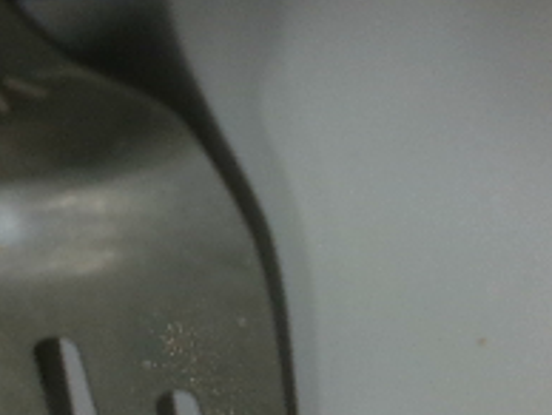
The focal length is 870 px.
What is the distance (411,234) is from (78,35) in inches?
1.41

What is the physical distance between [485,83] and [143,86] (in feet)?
0.101

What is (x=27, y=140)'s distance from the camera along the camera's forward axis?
0.076 meters

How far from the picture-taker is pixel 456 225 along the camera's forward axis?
8.5cm

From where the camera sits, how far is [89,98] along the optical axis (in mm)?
74

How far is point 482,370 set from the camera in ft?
0.298

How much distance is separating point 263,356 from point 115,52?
3.2cm

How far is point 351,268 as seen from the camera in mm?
86

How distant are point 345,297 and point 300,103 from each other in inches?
0.80

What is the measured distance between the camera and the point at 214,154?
81mm

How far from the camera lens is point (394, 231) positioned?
0.277 ft

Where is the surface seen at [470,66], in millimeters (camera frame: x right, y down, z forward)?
(18, -13, 79)

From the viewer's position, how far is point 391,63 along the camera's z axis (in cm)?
7.8

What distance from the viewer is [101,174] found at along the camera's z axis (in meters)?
0.078

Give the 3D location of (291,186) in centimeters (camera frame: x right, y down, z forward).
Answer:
(0.1, -0.2, 8.2)

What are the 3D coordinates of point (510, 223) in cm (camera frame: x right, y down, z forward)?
(2.3, 0.2, 8.5)

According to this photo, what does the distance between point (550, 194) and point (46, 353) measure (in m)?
0.052
